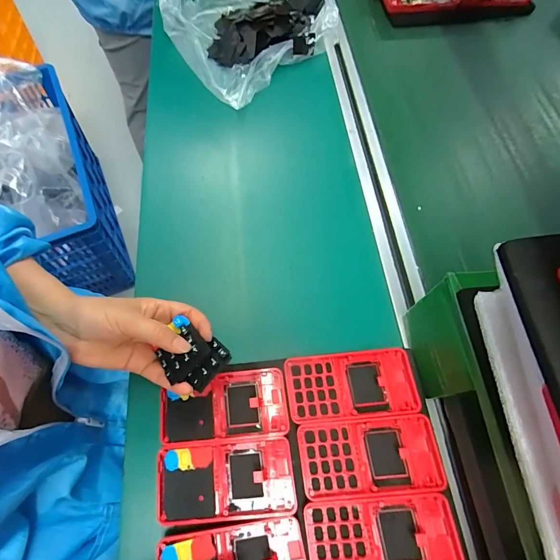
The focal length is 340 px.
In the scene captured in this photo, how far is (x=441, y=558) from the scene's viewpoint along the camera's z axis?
0.302 metres

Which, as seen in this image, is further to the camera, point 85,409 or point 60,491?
point 85,409

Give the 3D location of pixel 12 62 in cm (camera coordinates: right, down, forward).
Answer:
(-86.1, -69.7, 99.2)

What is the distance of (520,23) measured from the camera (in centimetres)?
68.3

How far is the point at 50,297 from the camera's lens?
0.295 m

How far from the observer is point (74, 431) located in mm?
306

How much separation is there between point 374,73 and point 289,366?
0.637m

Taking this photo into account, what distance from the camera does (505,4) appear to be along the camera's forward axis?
68.7 centimetres

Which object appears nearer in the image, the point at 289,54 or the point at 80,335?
the point at 80,335

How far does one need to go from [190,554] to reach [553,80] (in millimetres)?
861

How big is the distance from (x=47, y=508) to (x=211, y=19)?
74.1cm

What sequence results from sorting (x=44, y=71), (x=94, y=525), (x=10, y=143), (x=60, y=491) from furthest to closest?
(x=44, y=71), (x=10, y=143), (x=94, y=525), (x=60, y=491)

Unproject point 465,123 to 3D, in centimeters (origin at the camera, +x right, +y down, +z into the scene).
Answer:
(35.4, -30.6, 72.2)

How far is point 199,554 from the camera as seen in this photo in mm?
274

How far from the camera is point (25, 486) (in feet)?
0.724

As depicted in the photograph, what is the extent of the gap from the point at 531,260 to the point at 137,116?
41.59 inches

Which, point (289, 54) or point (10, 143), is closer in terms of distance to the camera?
point (289, 54)

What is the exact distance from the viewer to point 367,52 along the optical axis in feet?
2.274

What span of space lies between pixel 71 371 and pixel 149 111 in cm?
48.7

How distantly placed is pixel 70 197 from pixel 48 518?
1102 millimetres

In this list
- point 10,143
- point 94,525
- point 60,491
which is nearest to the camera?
point 60,491

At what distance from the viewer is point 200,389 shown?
0.298 metres

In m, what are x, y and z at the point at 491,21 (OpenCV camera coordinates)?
(0.377, -0.470, 0.677)
